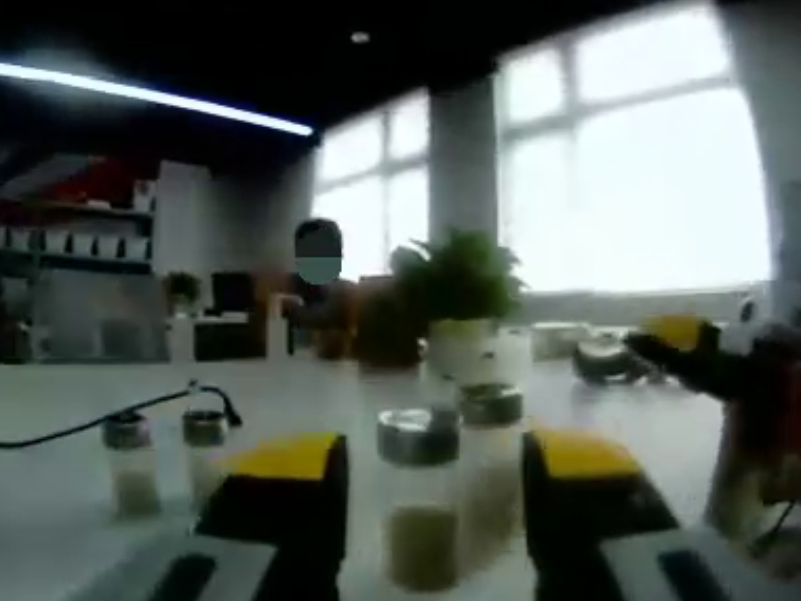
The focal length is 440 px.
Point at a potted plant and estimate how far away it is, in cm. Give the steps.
Pixel: (456, 279)
Edges: (418, 324), (519, 282)
Size in the image = √((519 − 418)² + (324 − 282)²) = 109 px
True size ≈ 29.6 cm
Distance from the camera = focal length × true size / size in the image = 440 × 29.6 / 109 = 119.5 cm
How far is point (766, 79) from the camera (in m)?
1.83
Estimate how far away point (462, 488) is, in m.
0.26
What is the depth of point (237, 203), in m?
5.28
